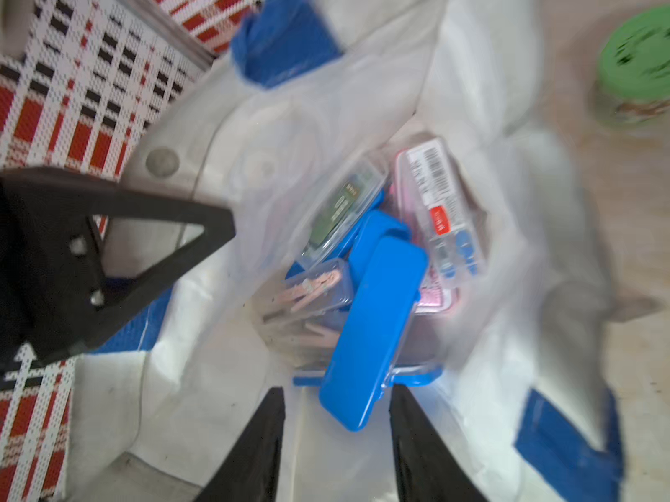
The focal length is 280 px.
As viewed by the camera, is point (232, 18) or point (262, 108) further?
point (232, 18)

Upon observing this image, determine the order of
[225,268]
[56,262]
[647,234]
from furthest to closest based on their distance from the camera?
[647,234], [225,268], [56,262]

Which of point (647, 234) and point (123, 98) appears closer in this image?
point (647, 234)

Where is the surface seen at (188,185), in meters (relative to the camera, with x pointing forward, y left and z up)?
(0.138, 0.073, 0.030)

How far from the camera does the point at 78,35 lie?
504 mm

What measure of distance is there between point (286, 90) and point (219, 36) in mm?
638

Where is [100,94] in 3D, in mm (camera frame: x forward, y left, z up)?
(542, 464, 288)

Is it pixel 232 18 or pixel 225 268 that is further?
pixel 232 18

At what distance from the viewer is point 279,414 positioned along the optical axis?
0.289 feet

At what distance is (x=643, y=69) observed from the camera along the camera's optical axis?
0.23 m

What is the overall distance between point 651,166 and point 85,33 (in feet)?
2.78

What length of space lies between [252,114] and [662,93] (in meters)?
0.31

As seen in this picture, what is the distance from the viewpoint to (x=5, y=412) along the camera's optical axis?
0.43 m

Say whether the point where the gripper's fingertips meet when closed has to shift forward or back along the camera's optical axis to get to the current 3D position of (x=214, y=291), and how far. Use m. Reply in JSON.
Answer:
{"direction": "forward", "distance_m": 0.086}

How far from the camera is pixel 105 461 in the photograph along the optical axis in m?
0.16

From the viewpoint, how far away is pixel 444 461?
66mm

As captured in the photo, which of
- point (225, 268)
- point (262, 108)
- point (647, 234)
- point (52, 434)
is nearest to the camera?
point (262, 108)

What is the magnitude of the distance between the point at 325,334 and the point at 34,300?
0.742 ft

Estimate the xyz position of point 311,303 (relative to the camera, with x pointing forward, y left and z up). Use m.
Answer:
(0.299, 0.025, -0.052)

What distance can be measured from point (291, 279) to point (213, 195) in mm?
184

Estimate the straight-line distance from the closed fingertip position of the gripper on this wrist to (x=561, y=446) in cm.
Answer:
11.3

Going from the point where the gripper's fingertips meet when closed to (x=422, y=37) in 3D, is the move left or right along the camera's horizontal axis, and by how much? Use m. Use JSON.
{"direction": "right", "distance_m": 0.045}

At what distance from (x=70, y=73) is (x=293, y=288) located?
59.0 cm

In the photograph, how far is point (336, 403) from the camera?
0.831 ft

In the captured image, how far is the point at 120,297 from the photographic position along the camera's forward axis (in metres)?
0.13

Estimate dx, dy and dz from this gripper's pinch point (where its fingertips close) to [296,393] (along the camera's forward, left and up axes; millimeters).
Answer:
(204, 40, -92)

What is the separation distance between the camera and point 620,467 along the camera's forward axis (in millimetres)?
120
